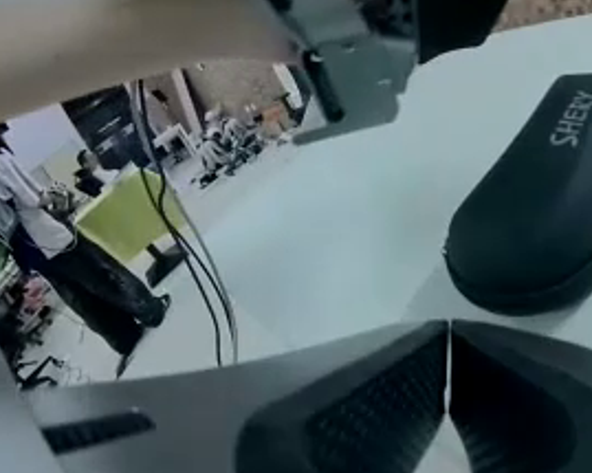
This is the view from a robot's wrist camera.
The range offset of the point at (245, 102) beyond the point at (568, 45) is 4.87 m.
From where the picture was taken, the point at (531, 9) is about 1.31 m away.
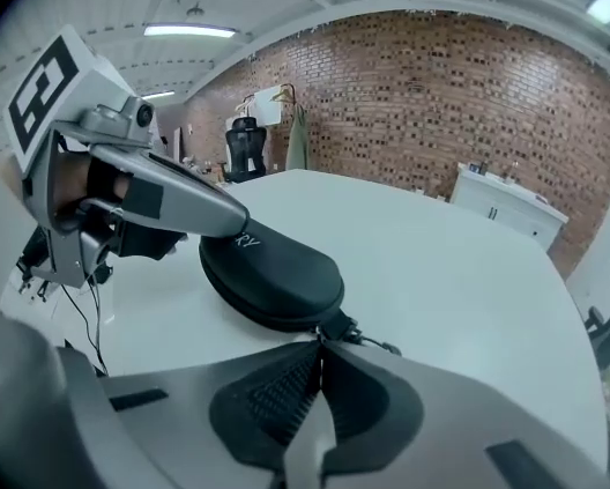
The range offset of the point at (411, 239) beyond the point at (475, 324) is 0.13 m.
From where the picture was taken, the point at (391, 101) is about 1.37 m away.
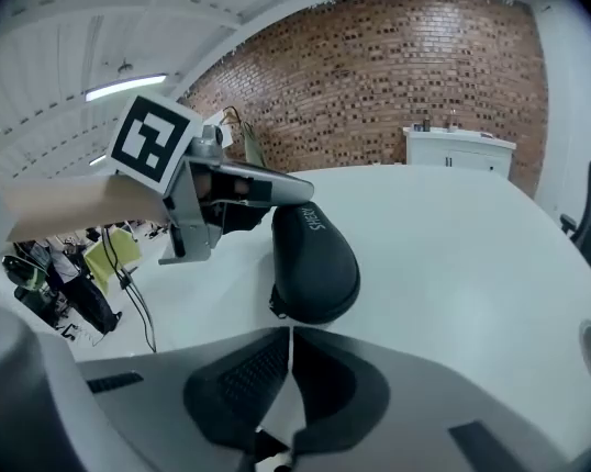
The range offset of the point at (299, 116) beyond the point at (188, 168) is 1.69 m.
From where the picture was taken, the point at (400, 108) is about 1.29 m away.
